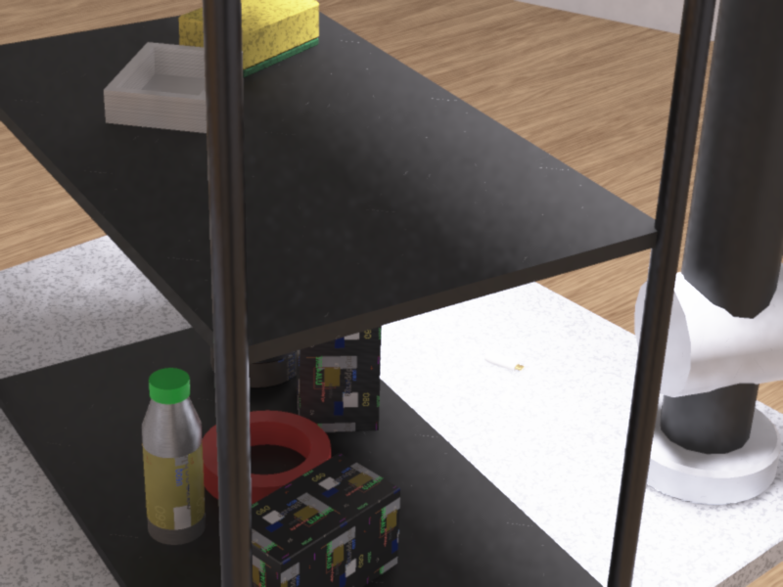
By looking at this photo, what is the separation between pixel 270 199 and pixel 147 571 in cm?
33.0

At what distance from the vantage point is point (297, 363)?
4.426 ft

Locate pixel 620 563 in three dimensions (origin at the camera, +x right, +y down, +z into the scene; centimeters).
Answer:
(16.9, 19.9, 110.9)

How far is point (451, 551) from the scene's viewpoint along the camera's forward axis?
1.18 metres

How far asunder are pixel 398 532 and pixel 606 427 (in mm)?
255

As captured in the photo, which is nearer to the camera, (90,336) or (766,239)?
(766,239)

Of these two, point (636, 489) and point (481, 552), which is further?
point (481, 552)

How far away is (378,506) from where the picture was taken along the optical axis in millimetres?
1115

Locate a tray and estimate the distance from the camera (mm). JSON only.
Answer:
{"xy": [160, 76], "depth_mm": 1172}

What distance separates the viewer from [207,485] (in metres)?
1.24

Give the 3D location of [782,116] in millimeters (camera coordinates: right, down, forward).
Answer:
(290, -131, 1114)

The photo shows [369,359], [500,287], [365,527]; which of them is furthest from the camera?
[369,359]

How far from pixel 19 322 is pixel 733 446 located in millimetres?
697

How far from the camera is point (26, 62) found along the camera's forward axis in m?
1.20

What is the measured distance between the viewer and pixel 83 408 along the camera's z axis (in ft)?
4.38

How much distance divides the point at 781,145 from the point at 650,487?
0.32 m

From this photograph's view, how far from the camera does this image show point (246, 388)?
2.757 ft

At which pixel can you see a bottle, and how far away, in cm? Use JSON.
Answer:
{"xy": [173, 460], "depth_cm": 113.6}

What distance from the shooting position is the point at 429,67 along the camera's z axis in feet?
12.90
